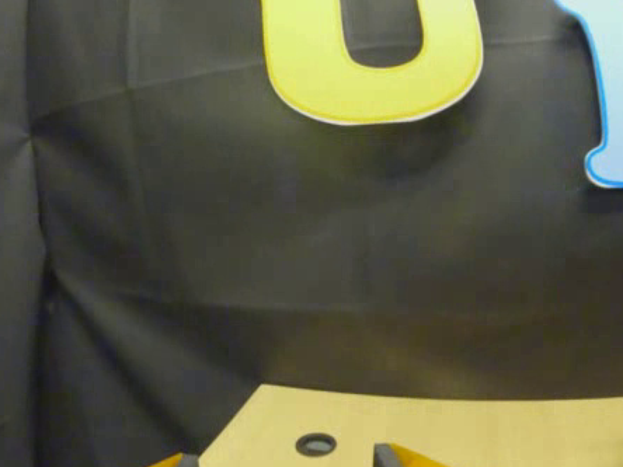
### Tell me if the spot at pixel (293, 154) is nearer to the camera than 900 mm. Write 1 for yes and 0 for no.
1

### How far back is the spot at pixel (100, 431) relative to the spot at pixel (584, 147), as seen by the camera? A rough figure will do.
305 mm.

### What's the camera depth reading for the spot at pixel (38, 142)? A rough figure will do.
805 mm.

